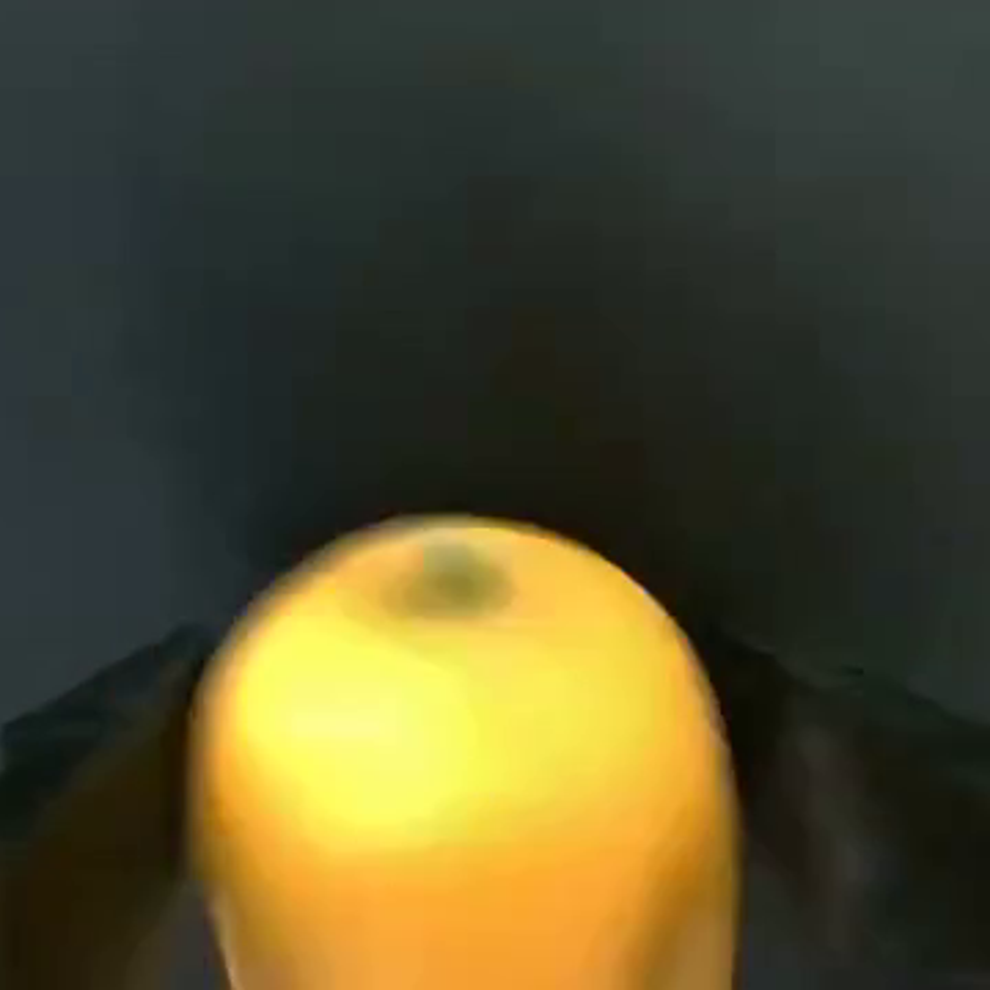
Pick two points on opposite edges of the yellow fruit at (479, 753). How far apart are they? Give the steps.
Real size: about 5.2 cm
Edges: (193, 753), (724, 753)
Apparent size = 724 - 193 = 531 px
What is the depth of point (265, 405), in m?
0.114
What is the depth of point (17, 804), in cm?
6.4
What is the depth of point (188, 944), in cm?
15.6
